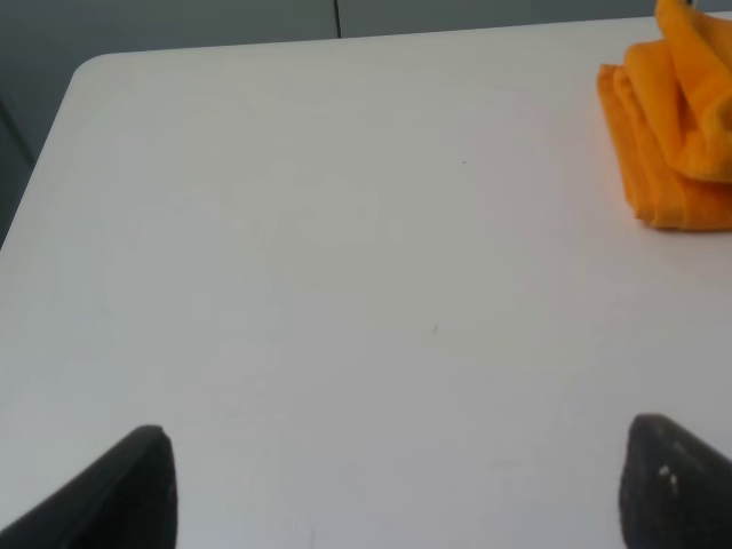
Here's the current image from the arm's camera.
Between the spot at 342,419 and the spot at 719,257, the one lying at greater depth is the spot at 719,257.
In the depth comparison of the spot at 368,158 and the spot at 475,413, the closer one is the spot at 475,413.
Of the spot at 92,232 and the spot at 496,443, the camera is closer to the spot at 496,443.
Looking through the camera, the spot at 651,172 is about 488 millimeters away.
